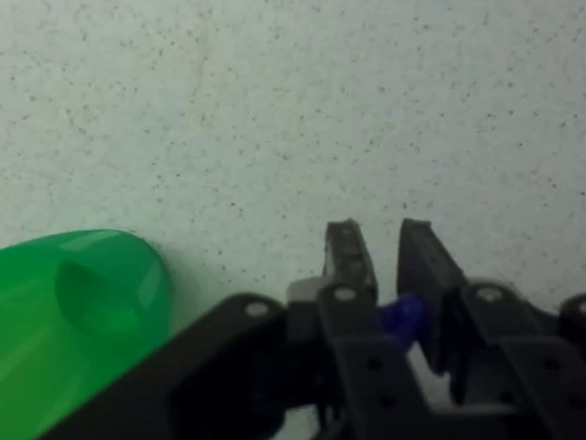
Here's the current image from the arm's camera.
Query: Based on this photo, what's the distance between point (411, 186) and the point located at (407, 315), in inches?
Result: The distance from point (411, 186) to the point located at (407, 315) is 4.6 inches.
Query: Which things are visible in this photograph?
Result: The photograph shows a glossy green object with a curved rim, a dark gripper, a small blue-purple item between its fingers, and a pale speckled surface.
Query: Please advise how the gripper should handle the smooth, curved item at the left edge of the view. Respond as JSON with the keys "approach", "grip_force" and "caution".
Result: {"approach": "Move slowly towards an exposed edge and align the fingers on either side of it.", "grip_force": "gentle", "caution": "The surface appears smooth and may slip, and part of the item lies outside the view, so its full shape should be checked first."}
Query: For this photo, is the point located at (407, 315) or point (216, 132) closer to the camera?
Result: The point located at (407, 315) and point (216, 132) differ in depth, and the closer of them is the point located at (407, 315).
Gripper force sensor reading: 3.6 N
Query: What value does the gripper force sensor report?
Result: 3.6 N
Query: Checking: how far is point (181, 378) from my camera right now, in inches?
Result: The camera's distance to point (181, 378) comes out to 4.0 inches.
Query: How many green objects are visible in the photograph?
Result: There is one green object visible.
